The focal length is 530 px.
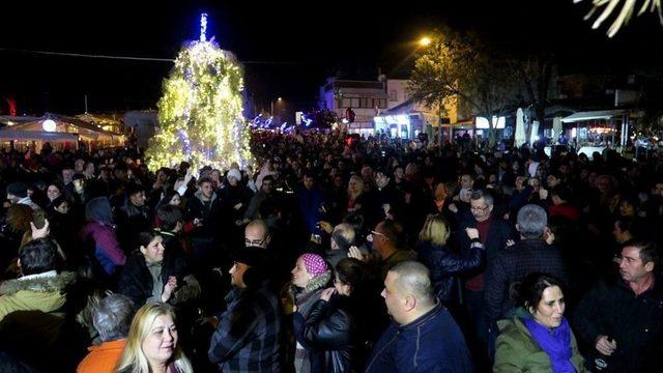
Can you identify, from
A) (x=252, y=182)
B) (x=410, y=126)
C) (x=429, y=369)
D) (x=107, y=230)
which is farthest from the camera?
(x=410, y=126)

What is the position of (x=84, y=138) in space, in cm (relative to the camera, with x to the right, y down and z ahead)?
(-1425, -278, 3061)

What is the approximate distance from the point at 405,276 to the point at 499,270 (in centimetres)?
189

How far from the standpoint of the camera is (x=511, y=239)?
219 inches

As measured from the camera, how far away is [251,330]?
3.51 m

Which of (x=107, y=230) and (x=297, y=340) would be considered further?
(x=107, y=230)

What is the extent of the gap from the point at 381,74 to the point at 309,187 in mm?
57916

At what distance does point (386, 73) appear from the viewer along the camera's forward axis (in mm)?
66438

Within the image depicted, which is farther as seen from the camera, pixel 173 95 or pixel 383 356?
pixel 173 95

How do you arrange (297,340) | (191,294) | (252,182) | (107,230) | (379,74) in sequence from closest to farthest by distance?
(297,340) < (191,294) < (107,230) < (252,182) < (379,74)

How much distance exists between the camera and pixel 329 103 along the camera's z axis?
68562mm

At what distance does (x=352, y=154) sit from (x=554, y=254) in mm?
13982

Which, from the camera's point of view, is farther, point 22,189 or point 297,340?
point 22,189

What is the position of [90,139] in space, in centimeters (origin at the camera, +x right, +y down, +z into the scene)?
(-1453, -284, 3203)

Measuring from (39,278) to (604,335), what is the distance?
4.21 m

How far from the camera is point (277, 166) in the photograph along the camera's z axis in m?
14.1

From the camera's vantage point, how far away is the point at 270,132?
151ft

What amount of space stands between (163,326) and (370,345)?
7.76 ft

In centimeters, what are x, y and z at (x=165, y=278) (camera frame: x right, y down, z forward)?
(-153, 85, 489)

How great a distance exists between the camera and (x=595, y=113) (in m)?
24.2

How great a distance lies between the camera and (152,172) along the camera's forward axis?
16.1 metres

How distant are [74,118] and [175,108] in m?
15.1

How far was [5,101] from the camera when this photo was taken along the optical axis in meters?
41.5
